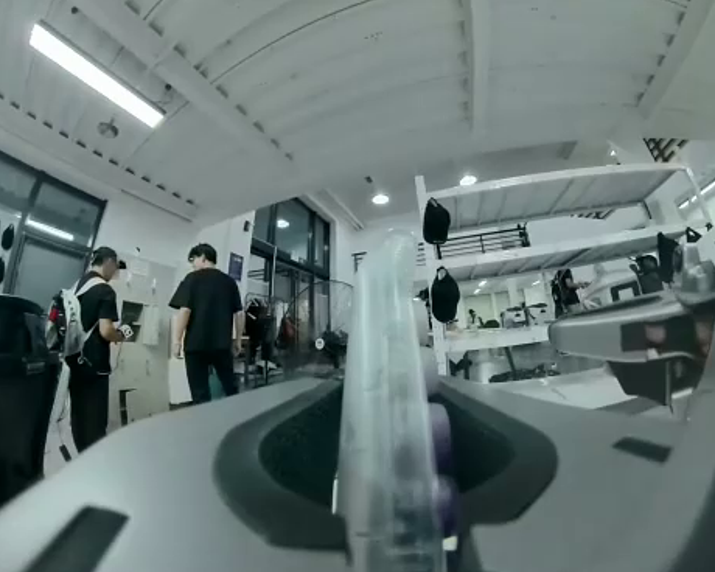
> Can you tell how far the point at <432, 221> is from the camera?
114.2 cm.
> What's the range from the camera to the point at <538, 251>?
94.6 cm.
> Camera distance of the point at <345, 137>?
198.7 cm.
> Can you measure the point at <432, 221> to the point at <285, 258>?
472.4 cm.
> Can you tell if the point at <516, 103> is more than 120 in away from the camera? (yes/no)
No.
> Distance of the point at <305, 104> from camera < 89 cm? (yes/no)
No.
